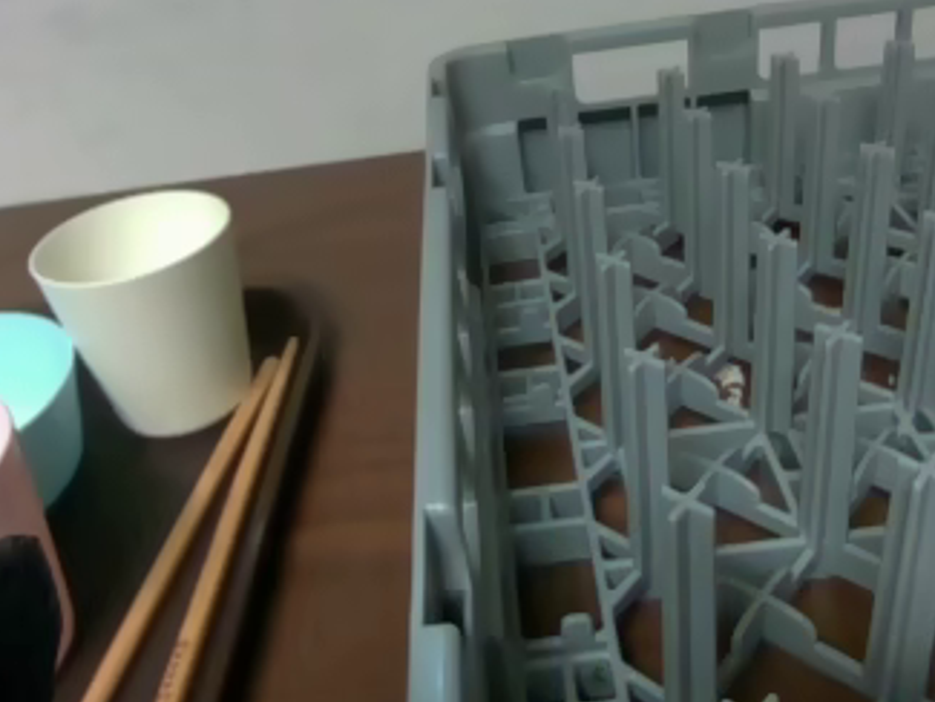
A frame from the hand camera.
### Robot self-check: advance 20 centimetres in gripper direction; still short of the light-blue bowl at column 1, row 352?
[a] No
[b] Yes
[b]

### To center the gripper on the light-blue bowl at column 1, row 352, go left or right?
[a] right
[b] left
[b]

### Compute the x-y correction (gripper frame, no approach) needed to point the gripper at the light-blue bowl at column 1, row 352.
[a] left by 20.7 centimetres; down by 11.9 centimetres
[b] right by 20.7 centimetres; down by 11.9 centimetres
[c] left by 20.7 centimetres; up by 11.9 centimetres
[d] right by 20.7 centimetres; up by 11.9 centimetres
[a]

